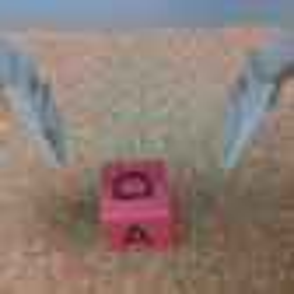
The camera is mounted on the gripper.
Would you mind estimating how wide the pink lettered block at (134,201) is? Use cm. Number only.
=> 3.3
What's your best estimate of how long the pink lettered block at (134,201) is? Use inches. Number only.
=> 1.9
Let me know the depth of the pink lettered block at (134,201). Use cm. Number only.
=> 17.7
